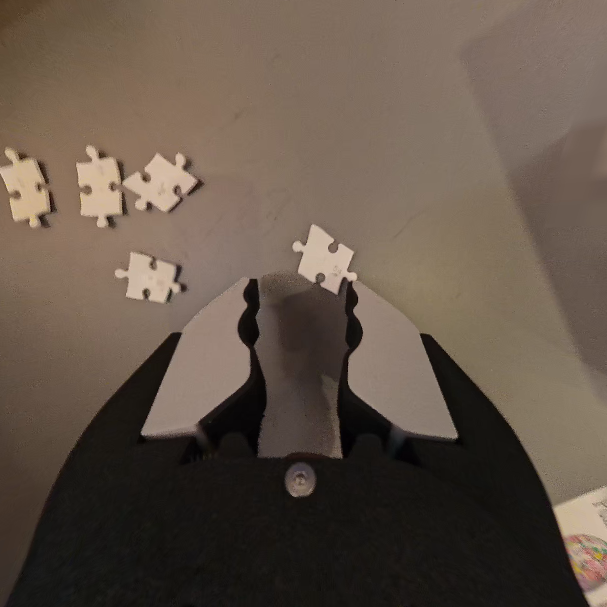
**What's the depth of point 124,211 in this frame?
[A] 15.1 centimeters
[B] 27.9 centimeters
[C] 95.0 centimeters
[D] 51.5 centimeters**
A

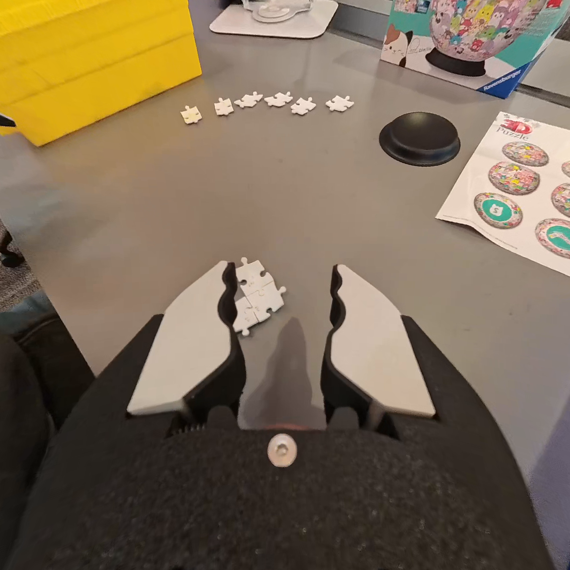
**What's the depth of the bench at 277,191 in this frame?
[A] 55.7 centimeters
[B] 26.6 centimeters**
B

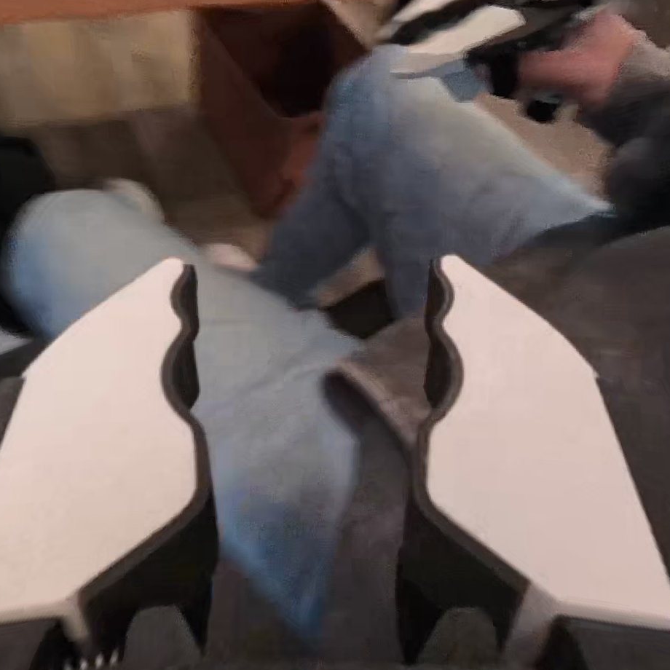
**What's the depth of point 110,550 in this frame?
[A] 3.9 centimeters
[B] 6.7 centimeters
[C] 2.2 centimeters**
B

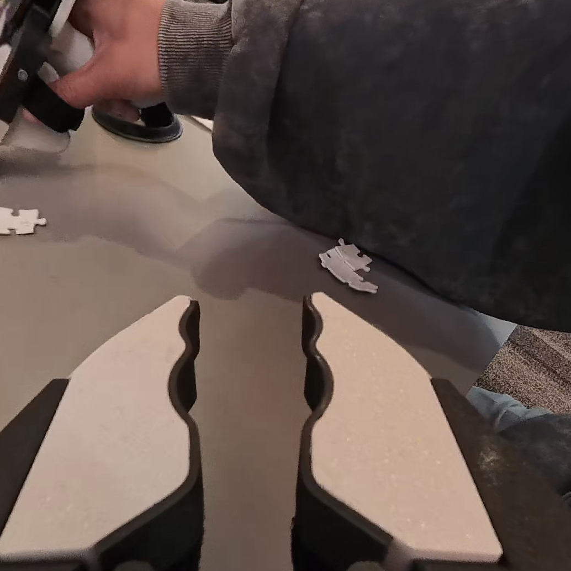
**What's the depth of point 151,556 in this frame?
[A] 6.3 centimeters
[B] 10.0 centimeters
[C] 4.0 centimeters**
A

